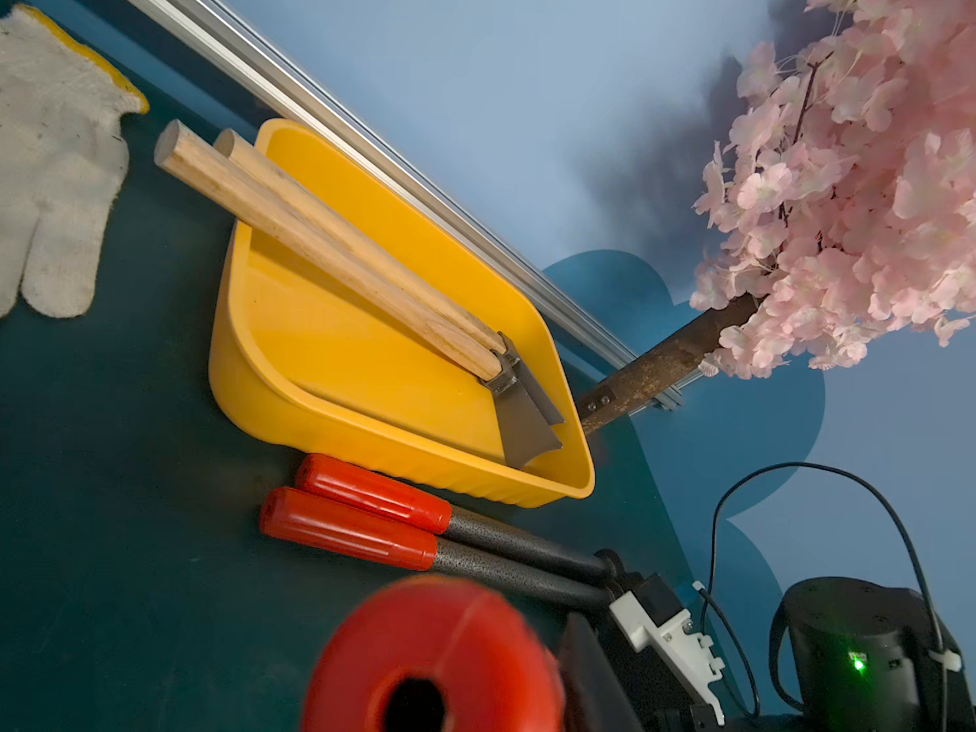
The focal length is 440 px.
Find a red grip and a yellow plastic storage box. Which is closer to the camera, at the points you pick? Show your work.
Red grip: pixel (303, 518), depth ≈ 23.9 cm
Yellow plastic storage box: pixel (325, 382), depth ≈ 31.7 cm
Compare the depths: 23.9 < 31.7
Answer: red grip
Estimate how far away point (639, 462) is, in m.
0.738
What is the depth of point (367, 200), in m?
0.388
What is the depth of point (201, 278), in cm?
28.2
